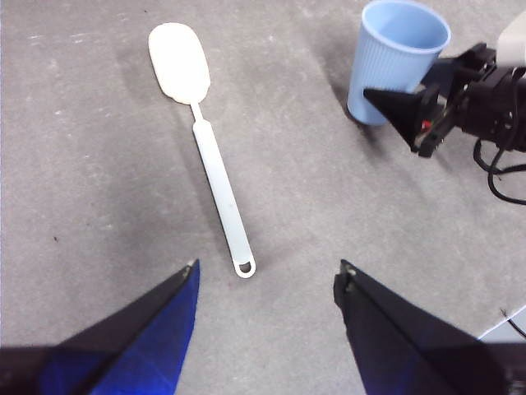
1. Are my finger tips less than 0.48 m off from the brush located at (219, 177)? Answer yes or no.
Yes.
2. Operator check: the cup left or right of TCP?
Right.
3. How far ahead along the tool axis is the cup from the TCP?
~0.253 m.
